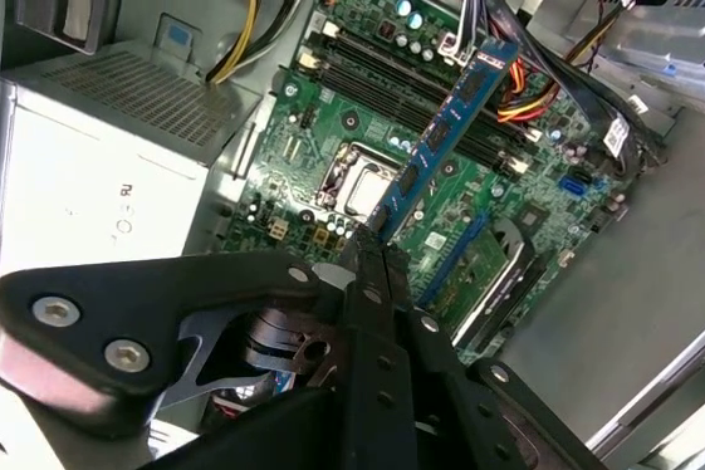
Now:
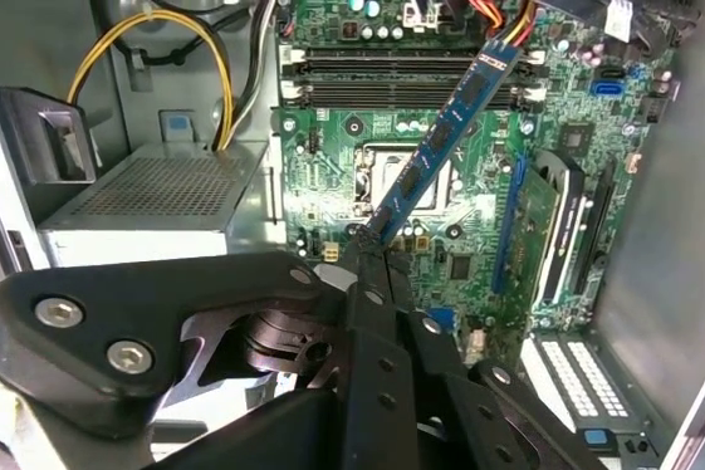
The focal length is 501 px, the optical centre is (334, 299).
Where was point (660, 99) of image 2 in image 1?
[607, 215]
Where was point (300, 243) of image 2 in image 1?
[253, 208]
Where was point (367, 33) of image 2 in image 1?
[401, 41]
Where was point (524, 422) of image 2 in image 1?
on the gripper
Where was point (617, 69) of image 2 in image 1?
[587, 175]
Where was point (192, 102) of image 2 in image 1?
[202, 21]
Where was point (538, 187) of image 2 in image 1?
[489, 247]
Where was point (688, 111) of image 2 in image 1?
[625, 234]
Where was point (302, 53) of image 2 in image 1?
[336, 29]
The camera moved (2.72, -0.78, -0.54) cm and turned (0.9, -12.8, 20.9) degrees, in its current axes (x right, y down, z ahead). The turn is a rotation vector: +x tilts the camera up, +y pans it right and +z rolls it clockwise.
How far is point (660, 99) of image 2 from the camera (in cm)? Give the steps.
In image 1: (607, 215)
Lens distortion: small
Corrected for the turn = (607, 215) rotated by (-0.9, 12.8, -20.9) degrees = (713, 82)
Disparity in x = 713 - 660 = 53 px
Pixels from centre = 713 - 334 = 379 px
Depth = (focal length · move right - pixels from centre · move ahead) / disparity = (501 · 2.72 - 379 · (-0.54)) / 53 = (1362.72 - (-204.66)) / 53 = 1567.38 / 53 = 29.6 cm
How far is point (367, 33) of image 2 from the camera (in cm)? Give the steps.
In image 1: (401, 41)
Lens distortion: small
Corrected for the turn = (401, 41) rotated by (-0.9, 12.8, -20.9) degrees = (416, 15)
Disparity in x = 416 - 367 = 49 px
Pixels from centre = 416 - 334 = 82 px
Depth = (focal length · move right - pixels from centre · move ahead) / disparity = (501 · 2.72 - 82 · (-0.54)) / 49 = (1362.72 - (-44.28)) / 49 = 1407 / 49 = 28.7 cm
